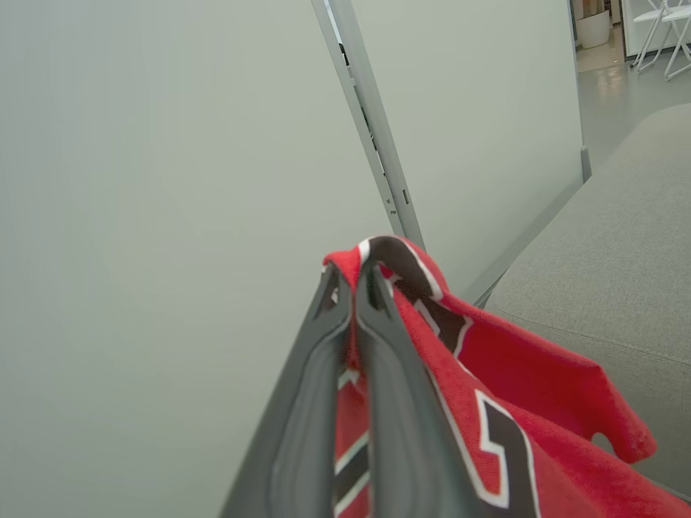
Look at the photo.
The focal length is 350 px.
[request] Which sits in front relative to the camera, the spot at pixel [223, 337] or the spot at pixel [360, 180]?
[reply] the spot at pixel [223, 337]
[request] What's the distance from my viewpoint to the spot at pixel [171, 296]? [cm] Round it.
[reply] 54 cm
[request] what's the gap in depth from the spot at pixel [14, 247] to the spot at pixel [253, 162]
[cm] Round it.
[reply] 18 cm
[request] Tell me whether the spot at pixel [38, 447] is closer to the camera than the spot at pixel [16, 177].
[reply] no
